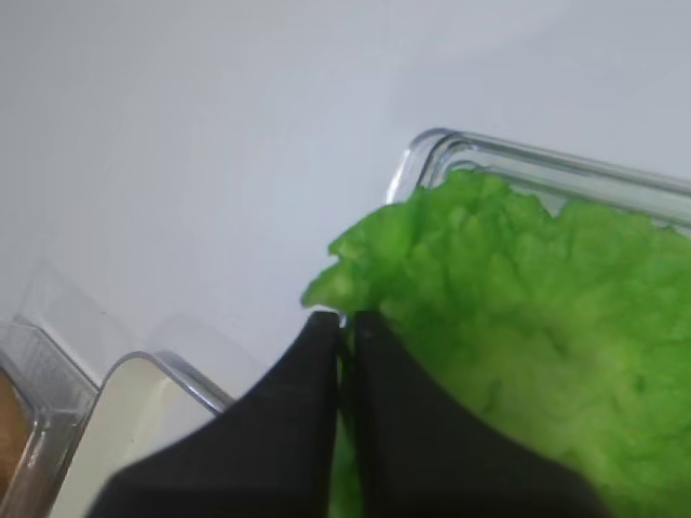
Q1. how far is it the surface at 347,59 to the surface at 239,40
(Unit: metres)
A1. approx. 0.089 m

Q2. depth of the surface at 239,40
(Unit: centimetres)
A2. approx. 32.3 cm

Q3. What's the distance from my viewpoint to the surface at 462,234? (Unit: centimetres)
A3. approx. 14.7 cm

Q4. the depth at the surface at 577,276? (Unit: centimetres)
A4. approx. 14.5 cm

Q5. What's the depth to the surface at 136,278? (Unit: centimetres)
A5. approx. 32.8 cm

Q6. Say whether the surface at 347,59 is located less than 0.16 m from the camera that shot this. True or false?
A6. false

